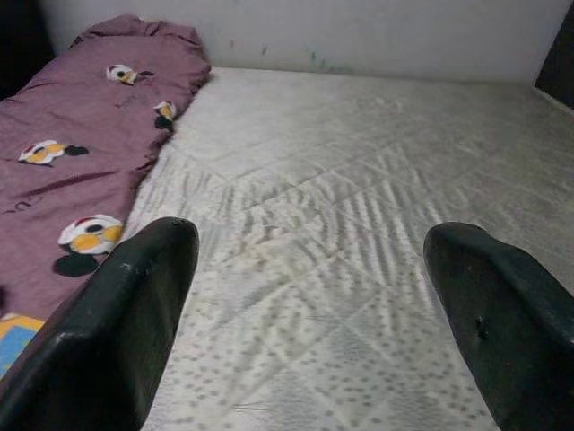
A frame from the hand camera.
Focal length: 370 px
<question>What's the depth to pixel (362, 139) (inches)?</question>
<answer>36.1 inches</answer>
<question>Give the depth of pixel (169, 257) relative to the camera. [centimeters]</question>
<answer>8.2 centimeters</answer>
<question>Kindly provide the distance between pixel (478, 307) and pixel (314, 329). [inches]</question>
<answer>16.2 inches</answer>
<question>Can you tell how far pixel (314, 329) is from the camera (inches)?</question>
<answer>18.5 inches</answer>
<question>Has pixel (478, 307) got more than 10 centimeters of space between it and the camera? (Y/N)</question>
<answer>N</answer>
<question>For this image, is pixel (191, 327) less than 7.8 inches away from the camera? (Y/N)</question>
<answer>N</answer>
